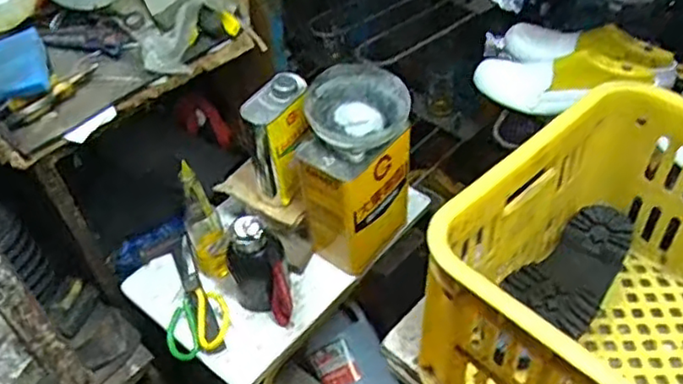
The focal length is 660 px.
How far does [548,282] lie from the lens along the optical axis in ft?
2.50

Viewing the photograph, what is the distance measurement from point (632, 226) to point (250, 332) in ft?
1.84

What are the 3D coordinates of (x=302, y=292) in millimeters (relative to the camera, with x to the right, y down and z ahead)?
(-62, 158, 1039)

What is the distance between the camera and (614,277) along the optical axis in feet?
2.58

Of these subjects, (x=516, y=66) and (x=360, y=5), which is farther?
(x=360, y=5)

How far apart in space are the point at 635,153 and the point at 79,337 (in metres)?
0.92

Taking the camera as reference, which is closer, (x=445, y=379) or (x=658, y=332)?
(x=445, y=379)

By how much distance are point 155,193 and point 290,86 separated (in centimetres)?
38.8

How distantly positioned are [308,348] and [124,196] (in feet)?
1.51

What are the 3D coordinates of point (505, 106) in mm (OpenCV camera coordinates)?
(259, -134, 1038)

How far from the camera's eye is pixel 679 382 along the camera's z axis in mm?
706

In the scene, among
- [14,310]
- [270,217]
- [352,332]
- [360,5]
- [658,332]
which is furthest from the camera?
[360,5]

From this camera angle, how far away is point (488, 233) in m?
0.68

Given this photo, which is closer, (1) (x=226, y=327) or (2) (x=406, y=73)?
(1) (x=226, y=327)

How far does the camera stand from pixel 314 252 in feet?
3.59

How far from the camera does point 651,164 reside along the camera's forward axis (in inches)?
30.64

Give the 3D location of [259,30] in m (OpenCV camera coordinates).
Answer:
(-0.137, -0.269, 1.098)

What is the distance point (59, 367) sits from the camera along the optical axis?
1.704ft

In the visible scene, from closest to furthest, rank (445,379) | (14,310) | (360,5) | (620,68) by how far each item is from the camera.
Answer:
(14,310), (445,379), (620,68), (360,5)

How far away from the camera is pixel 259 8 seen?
42.58 inches

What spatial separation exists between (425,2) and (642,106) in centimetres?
67.4

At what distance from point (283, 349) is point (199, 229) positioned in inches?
9.09

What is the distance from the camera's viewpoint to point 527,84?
1.03 metres
